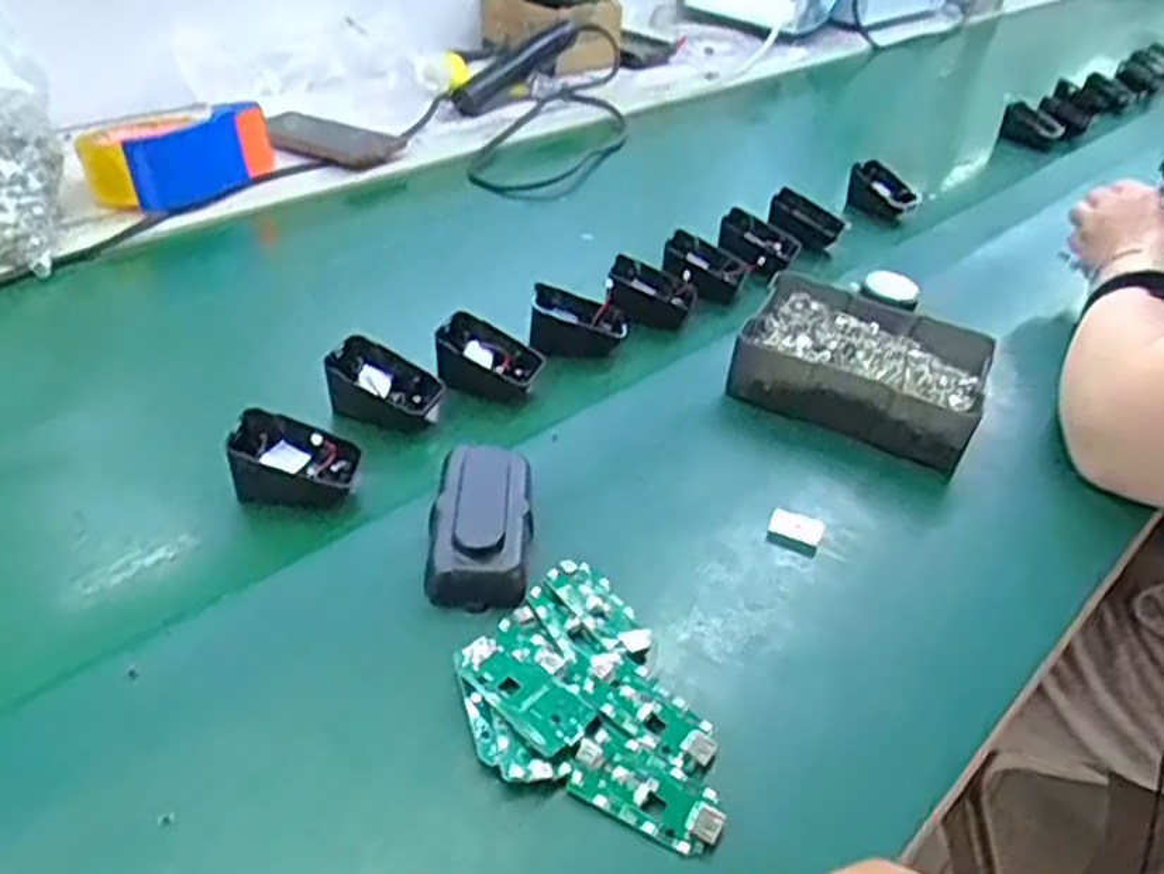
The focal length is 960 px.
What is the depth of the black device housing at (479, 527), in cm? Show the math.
Edges: (489, 445), (475, 612)
Real size ≈ 8.7 cm
Size in pixels = √((489 − 475)² + (612 − 445)²) = 168 px
Depth = focal length × real size / size in pixels = 960 × 8.7 / 168 = 49.7 cm
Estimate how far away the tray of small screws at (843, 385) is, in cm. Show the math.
Edges: (740, 329), (982, 416)
Real size ≈ 17.8 cm
Size in pixels = √((982 − 740)² + (416 − 329)²) = 257 px
Depth = focal length × real size / size in pixels = 960 × 17.8 / 257 = 66.5 cm
